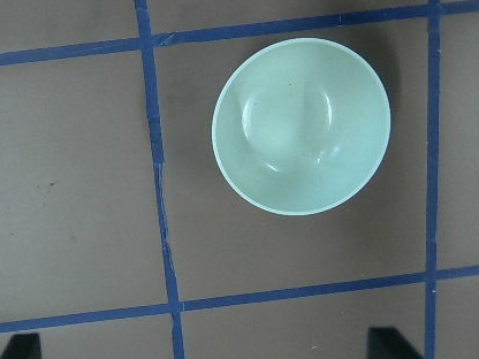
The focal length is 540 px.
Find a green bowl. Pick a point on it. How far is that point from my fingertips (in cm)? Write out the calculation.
Where the fingertips would meet: at (200, 342), depth ≈ 16.0 cm
Green bowl: at (301, 117), depth ≈ 45.0 cm
Forward = object depth − fingertip depth = 45.0 − 16.0 = 29.0 cm
Right of the fingertips ≈ 10.5 cm
Down from the fingertips ≈ -8.4 cm
Total distance = √(forward² + right² + down²) = √(29.0² + 10.5² + (-8.4)²) = 32.0 cm
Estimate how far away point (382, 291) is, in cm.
49.4
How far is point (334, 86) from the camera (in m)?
0.43
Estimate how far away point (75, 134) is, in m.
0.45
